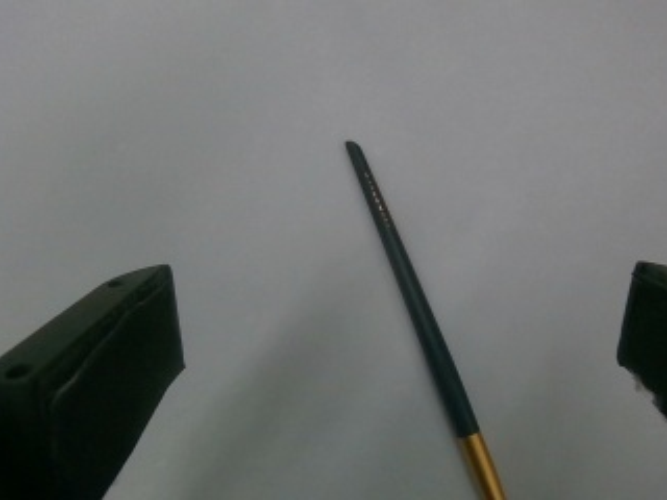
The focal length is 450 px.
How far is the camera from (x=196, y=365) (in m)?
0.148

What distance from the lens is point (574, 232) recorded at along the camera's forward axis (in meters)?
0.163

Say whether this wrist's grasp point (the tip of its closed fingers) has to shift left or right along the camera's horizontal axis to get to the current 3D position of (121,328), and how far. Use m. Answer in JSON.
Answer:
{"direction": "left", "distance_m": 0.048}

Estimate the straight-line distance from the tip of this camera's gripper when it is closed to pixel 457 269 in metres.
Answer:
0.055

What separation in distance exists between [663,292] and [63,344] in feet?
0.316

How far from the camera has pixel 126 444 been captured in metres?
0.073

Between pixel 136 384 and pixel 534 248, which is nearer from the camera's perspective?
pixel 136 384

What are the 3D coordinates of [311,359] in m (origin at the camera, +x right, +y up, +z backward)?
(-0.007, -0.036, -0.149)

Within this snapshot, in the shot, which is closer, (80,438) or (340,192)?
(80,438)

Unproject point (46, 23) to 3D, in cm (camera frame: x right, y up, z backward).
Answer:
(-11.5, 9.1, -18.5)

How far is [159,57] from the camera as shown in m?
0.181

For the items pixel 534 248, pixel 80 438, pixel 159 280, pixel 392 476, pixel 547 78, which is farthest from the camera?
pixel 547 78

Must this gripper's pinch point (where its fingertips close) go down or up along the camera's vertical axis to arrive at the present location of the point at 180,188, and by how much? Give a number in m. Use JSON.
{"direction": "up", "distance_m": 0.029}

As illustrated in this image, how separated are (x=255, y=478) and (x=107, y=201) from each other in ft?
0.351

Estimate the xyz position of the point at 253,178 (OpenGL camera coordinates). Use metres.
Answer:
(-0.029, 0.026, -0.167)

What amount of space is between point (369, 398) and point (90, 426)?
96mm

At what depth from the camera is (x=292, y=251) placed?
0.159 metres

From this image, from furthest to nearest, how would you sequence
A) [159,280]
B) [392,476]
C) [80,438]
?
[392,476] > [159,280] > [80,438]

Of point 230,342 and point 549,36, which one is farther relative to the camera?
point 549,36

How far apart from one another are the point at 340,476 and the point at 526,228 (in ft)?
0.351

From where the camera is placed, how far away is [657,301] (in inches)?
3.08

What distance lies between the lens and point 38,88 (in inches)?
6.93

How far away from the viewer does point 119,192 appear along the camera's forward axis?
16.4 cm

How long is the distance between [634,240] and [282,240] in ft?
0.429

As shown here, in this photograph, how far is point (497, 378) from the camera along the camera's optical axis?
5.83 inches

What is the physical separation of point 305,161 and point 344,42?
0.187 feet

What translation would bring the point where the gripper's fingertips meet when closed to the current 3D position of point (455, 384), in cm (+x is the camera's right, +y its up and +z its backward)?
(2.4, -3.7, -3.3)
